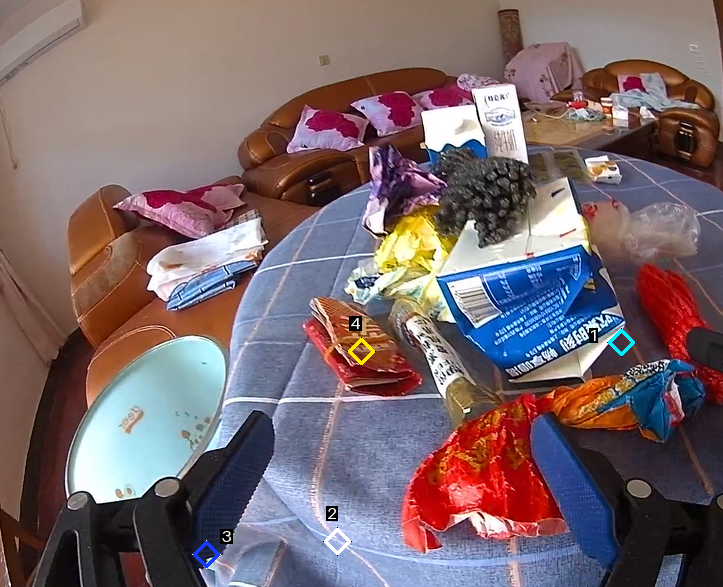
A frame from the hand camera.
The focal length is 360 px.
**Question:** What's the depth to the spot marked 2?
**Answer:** 14.9cm

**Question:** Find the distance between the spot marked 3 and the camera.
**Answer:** 5.8cm

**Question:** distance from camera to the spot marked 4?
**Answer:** 19.5cm

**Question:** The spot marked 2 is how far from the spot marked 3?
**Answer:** 11.6cm

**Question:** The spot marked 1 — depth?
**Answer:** 16.9cm

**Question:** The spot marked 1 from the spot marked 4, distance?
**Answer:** 15.6cm

